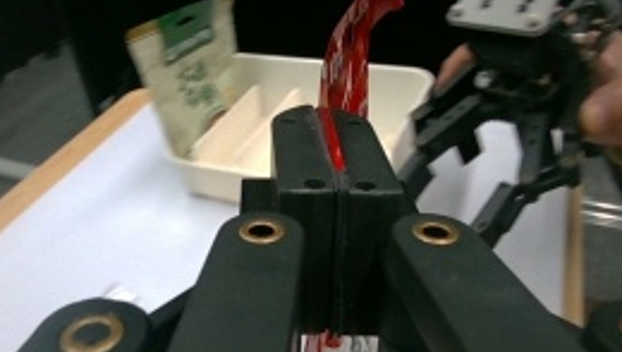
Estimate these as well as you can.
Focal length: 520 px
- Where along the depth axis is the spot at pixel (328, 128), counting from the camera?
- Close to 11.3 cm.
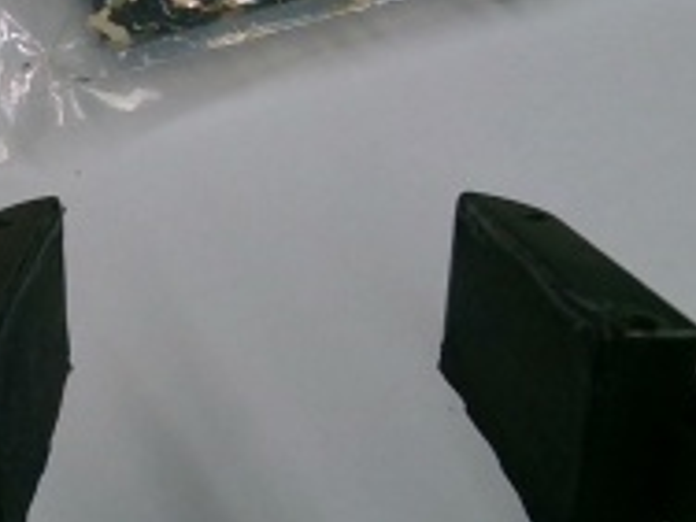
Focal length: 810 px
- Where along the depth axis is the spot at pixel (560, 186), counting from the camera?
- Close to 21.0 cm.
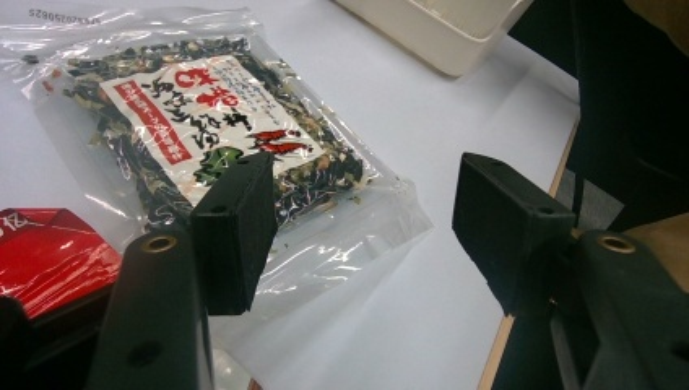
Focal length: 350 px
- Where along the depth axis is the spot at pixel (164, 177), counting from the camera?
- Close to 19.6 cm.
